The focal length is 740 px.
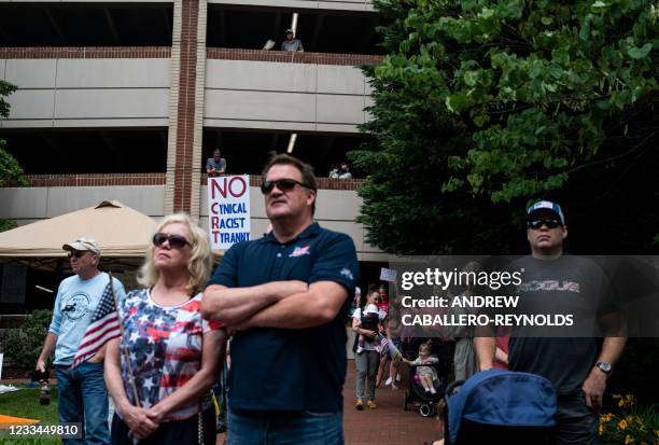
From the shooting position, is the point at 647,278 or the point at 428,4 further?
the point at 428,4

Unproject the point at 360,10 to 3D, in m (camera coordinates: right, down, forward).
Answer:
(1.00, -6.93, 24.33)

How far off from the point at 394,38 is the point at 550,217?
12677 millimetres

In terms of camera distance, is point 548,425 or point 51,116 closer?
point 548,425

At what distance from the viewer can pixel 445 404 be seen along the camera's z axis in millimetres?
4082

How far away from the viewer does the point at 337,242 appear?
360 centimetres

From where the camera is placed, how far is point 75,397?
6.61 meters

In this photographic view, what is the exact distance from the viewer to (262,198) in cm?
2384

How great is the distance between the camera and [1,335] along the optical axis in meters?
19.0

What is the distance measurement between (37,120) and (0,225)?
4.62 m

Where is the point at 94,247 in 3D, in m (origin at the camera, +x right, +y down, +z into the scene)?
(-2.19, 0.23, 6.91)

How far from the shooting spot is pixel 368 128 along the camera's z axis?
1944 cm

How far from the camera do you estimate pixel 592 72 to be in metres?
6.27

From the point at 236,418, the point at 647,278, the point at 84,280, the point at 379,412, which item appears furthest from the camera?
the point at 379,412

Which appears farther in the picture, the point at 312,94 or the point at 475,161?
the point at 312,94

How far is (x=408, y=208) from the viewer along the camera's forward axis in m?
14.5

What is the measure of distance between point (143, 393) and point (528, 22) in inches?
202

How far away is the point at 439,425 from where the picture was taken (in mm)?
11711

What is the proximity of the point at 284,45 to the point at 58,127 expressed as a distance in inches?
309

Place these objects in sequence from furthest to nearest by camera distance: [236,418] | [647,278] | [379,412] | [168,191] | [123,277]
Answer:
[168,191] > [123,277] > [379,412] > [647,278] > [236,418]

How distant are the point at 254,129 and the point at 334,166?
3.10m

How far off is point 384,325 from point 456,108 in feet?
42.8

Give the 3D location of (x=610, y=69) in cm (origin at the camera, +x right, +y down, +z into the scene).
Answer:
(240, -131, 637)
